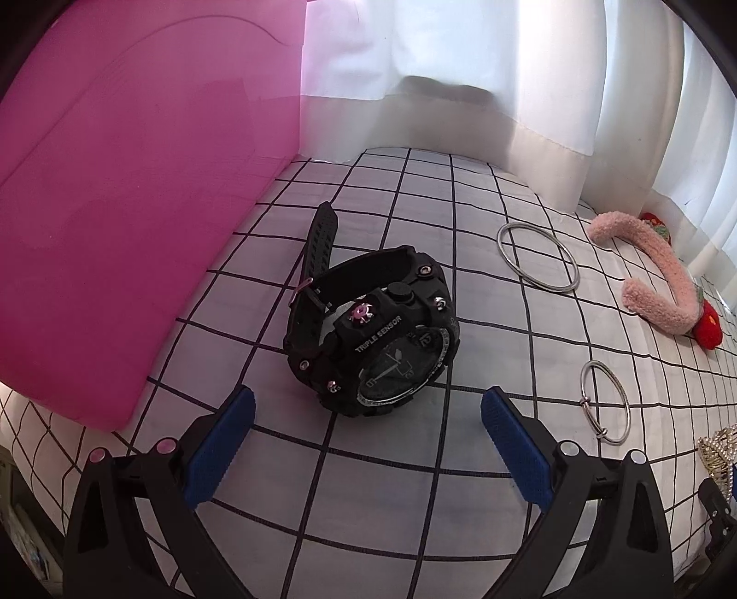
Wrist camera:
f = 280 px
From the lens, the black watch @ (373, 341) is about 77 millimetres away.
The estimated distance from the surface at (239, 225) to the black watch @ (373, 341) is 160 millimetres.
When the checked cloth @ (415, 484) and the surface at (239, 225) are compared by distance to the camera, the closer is the checked cloth @ (415, 484).
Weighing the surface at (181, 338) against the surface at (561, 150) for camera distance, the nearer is the surface at (181, 338).
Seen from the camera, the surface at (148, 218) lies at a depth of 93 millimetres.
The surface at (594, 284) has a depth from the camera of 168 millimetres.
